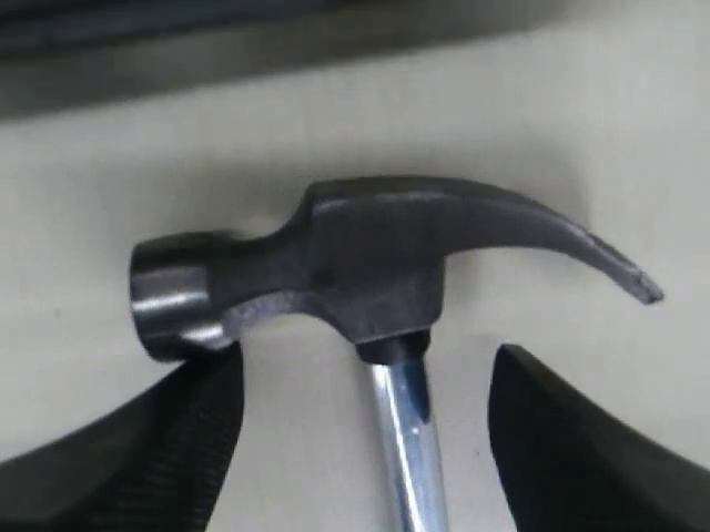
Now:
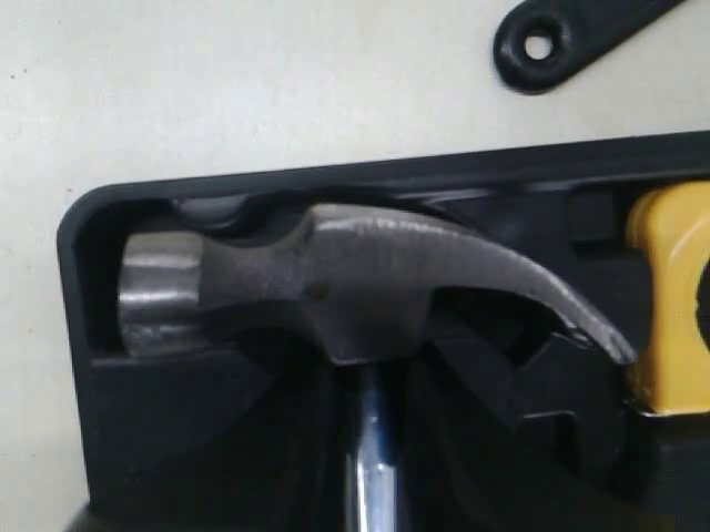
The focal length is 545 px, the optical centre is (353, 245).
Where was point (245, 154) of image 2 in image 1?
out of view
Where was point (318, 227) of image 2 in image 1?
moved
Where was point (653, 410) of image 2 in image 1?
out of view
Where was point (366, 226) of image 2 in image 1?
moved
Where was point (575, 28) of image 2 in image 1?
out of view
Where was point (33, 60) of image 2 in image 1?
out of view
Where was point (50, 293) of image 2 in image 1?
out of view
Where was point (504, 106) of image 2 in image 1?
out of view
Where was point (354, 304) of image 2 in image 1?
moved
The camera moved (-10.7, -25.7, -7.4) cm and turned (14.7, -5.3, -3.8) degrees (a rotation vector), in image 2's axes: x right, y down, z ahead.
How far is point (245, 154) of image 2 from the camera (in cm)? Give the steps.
Match in image 1: out of view, so can't triangulate
Estimated depth ≈ 15.6 cm
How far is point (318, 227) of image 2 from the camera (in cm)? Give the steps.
Match in image 1: it moved, so can't triangulate
Estimated depth ≈ 9.5 cm
